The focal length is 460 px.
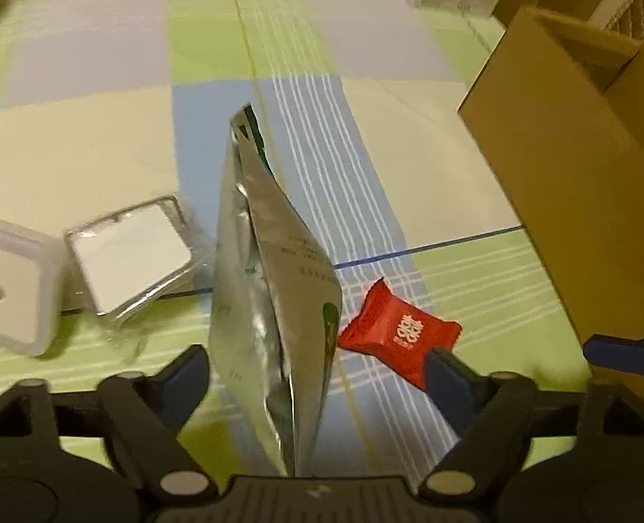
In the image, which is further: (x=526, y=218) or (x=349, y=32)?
(x=349, y=32)

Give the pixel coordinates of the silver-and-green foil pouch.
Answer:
(269, 282)

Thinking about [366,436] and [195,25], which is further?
[195,25]

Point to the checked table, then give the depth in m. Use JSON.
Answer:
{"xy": [96, 56], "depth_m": 0.320}

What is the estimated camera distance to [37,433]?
2.64 inches

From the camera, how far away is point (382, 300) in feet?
0.861

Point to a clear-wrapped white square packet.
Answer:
(132,258)

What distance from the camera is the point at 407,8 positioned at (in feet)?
1.571

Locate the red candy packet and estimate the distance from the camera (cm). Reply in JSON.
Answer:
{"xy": [397, 331], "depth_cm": 25.8}

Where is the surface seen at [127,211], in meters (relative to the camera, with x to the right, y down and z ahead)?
(-0.109, -0.028, 0.238)

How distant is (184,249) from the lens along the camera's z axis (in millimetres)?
225

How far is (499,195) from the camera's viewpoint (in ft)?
1.195

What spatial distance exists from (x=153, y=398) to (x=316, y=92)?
1.036ft

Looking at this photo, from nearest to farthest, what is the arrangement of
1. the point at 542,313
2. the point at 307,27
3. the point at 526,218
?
1. the point at 542,313
2. the point at 526,218
3. the point at 307,27

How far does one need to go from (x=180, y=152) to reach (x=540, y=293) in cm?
28.8

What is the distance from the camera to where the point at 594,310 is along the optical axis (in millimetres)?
295

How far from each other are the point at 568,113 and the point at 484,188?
0.102 metres

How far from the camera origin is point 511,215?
0.357 meters

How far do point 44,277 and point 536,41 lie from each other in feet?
1.178

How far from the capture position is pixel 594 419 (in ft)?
0.238

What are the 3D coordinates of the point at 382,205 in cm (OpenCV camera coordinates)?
(4.4, -4.0, 32.4)
